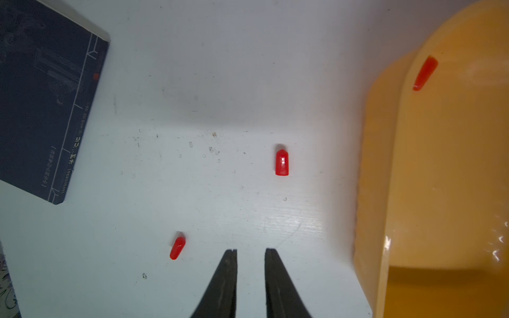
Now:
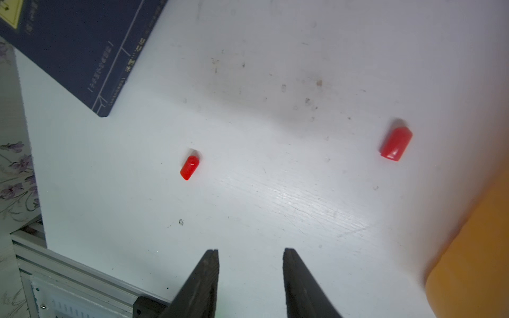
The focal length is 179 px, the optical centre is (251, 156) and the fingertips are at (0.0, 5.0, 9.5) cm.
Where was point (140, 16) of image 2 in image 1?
[71, 123]
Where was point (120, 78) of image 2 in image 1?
[66, 169]
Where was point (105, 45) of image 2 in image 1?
[50, 149]
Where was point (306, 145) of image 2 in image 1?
[222, 181]
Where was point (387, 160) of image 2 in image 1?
[282, 176]
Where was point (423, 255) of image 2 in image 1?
[344, 243]
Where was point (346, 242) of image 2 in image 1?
[283, 251]
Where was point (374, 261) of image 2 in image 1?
[311, 260]
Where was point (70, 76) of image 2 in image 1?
[25, 179]
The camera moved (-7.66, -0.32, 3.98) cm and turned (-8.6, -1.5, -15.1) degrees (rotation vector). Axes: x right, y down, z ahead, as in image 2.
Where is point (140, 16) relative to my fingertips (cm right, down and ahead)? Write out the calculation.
Same point in image 1: (71, 123)
Lens distortion: small
With the camera's turn undone = (71, 123) rotated by (8.6, 1.5, 15.1) degrees = (88, 48)
Parallax in x = 88 - 140 = -52 px
Pixels from centre = 88 - 251 = -163 px
Depth = (focal length × move right - pixels from centre × move ahead) / parallax = (179 × (-7.66) - (-163) × 3.98) / (-52) = (-1371.14 - (-648.74)) / (-52) = -722.4 / (-52) = 13.9 cm
Right of the camera ≈ -8.7 cm
Down from the camera ≈ -10.3 cm
Offset = (right, down, depth) - fingertips = (-8.7, -10.3, 13.9) - (0.0, 5.0, 9.5) = (-8.7, -15.3, 4.4) cm
Between the fingers? no
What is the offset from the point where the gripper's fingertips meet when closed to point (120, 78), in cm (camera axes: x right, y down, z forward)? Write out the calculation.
Same point in image 1: (66, 169)
Lens distortion: small
With the camera's turn undone = (66, 169) rotated by (8.6, 1.5, 15.1) degrees = (78, 95)
Parallax in x = 78 - 120 = -42 px
Pixels from centre = 78 - 251 = -173 px
Depth = (focal length × move right - pixels from centre × move ahead) / parallax = (179 × (-7.66) - (-173) × 3.98) / (-42) = (-1371.14 - (-688.54)) / (-42) = -682.6 / (-42) = 16.3 cm
Right of the camera ≈ -12.1 cm
Down from the camera ≈ -6.7 cm
Offset = (right, down, depth) - fingertips = (-12.1, -6.7, 16.3) - (0.0, 5.0, 9.5) = (-12.1, -11.7, 6.8) cm
Between the fingers? no
